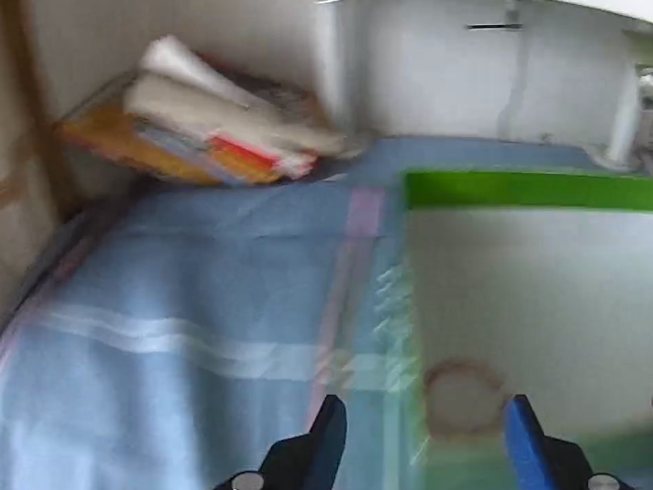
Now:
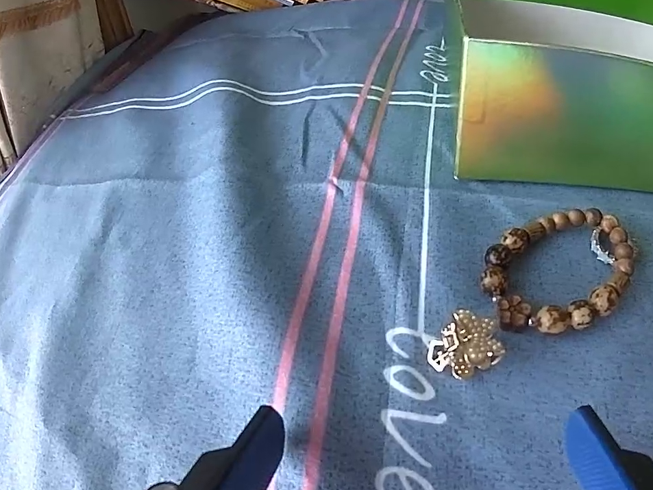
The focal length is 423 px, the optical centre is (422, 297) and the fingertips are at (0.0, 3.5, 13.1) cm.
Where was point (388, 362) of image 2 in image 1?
out of view
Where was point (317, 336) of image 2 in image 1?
out of view
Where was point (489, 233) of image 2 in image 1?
out of view
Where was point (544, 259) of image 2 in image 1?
out of view
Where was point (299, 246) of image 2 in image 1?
out of view
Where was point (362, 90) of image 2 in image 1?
[318, 370]
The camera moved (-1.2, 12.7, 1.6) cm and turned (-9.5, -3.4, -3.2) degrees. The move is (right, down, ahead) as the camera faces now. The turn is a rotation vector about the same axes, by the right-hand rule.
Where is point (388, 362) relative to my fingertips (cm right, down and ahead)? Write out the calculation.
In image 1: out of view, so can't triangulate
Depth ≈ 14.2 cm
Right of the camera = (x - centre x) × depth / focal length = (388 - 422) × 14.2 / 423 = -1.1 cm
Down from the camera = (y - centre y) × depth / focal length = (362 - 297) × 14.2 / 423 = 2.2 cm
From the fingertips = (right, down, depth) - fingertips = (-1.1, 2.2, 14.2) - (0.0, 3.5, 13.1) = (-1.1, -1.3, 1.1) cm
Between the fingers? maybe
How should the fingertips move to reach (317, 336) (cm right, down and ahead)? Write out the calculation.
In image 1: out of view, so can't triangulate
Depth ≈ 14.6 cm
Right of the camera = (x - centre x) × depth / focal length = (317 - 422) × 14.6 / 423 = -3.6 cm
Down from the camera = (y - centre y) × depth / focal length = (336 - 297) × 14.6 / 423 = 1.3 cm
From the fingertips = (right, down, depth) - fingertips = (-3.6, 1.3, 14.6) - (0.0, 3.5, 13.1) = (-3.6, -2.2, 1.5) cm
Between the fingers? no
